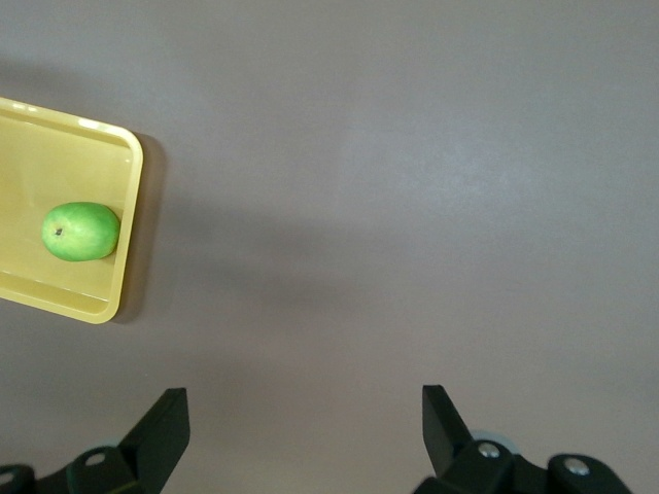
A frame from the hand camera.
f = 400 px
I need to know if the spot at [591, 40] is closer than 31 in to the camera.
yep
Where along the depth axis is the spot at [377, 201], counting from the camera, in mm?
approx. 496 mm
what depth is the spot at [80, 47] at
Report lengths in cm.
approx. 51.3 cm
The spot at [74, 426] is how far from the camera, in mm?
approx. 596 mm
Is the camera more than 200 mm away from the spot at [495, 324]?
yep
